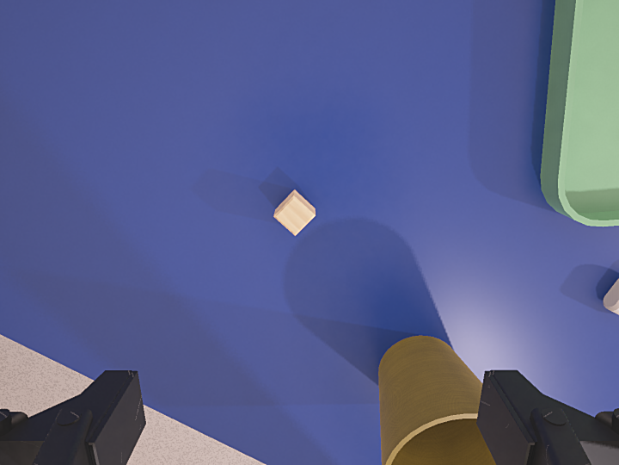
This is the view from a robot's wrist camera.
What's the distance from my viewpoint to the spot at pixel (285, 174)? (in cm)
28.0 cm
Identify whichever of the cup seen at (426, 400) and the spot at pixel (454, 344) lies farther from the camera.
the spot at pixel (454, 344)
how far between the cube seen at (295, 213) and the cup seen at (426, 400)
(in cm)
13.5 cm
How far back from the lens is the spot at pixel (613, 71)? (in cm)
25.9 cm
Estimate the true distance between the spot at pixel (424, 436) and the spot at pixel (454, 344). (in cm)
7.0 cm
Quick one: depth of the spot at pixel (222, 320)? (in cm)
31.4 cm
